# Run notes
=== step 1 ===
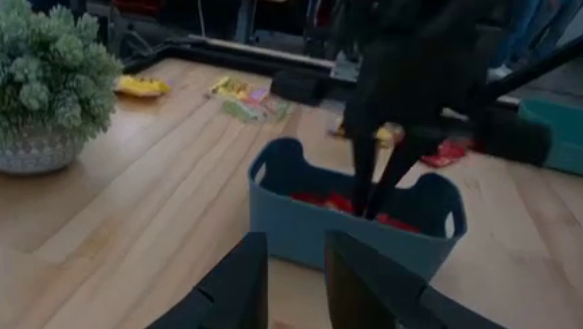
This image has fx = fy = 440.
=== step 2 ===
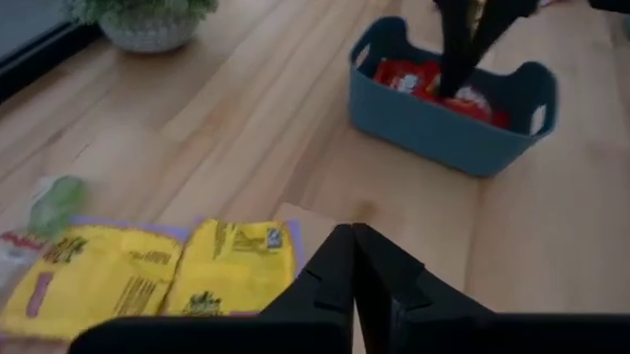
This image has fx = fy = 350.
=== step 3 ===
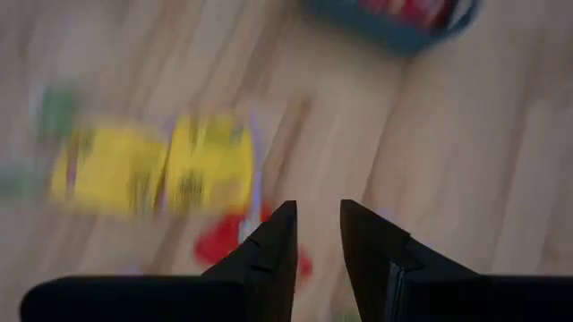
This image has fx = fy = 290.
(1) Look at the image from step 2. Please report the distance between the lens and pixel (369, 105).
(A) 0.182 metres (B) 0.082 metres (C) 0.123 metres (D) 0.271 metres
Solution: (D) 0.271 metres
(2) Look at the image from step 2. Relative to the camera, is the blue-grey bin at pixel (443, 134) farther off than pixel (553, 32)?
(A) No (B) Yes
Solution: (A) No
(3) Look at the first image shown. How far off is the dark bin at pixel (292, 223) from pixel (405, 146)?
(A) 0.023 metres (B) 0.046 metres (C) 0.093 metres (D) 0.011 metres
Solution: (C) 0.093 metres
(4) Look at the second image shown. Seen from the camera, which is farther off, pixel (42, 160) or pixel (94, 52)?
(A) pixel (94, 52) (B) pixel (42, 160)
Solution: (A) pixel (94, 52)
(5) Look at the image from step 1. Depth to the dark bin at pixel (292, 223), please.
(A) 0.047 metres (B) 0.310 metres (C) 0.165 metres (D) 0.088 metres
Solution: (B) 0.310 metres
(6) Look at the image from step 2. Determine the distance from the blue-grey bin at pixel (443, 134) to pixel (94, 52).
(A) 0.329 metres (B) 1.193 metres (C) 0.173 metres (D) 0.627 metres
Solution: (A) 0.329 metres
